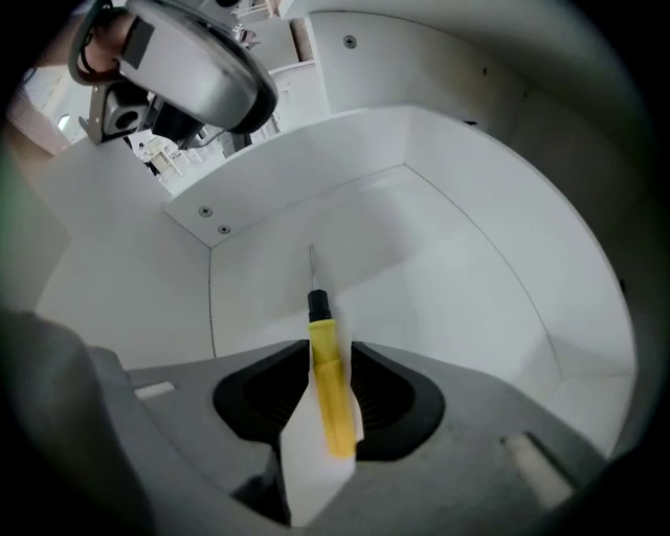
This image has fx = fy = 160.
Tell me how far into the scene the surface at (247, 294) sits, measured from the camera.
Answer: 14.6 cm
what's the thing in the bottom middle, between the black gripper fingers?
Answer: a yellow-handled screwdriver
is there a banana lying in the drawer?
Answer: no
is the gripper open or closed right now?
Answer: closed on an object
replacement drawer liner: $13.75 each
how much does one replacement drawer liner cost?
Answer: a replacement drawer liner costs $13.75.
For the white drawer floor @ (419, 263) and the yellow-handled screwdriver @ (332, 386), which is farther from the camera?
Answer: the white drawer floor
